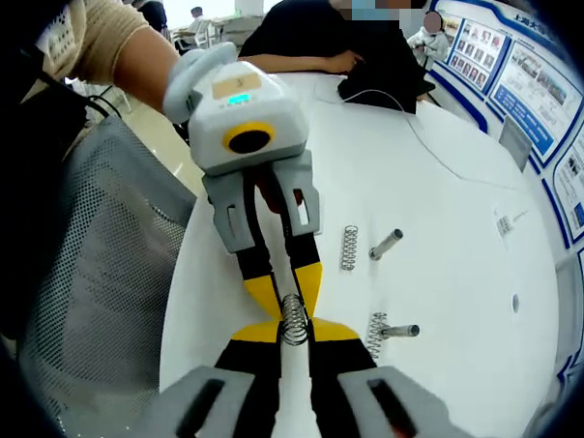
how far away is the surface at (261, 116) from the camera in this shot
0.089 m.
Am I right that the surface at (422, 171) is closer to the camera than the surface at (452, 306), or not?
No.
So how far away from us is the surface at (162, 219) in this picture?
0.231 m.
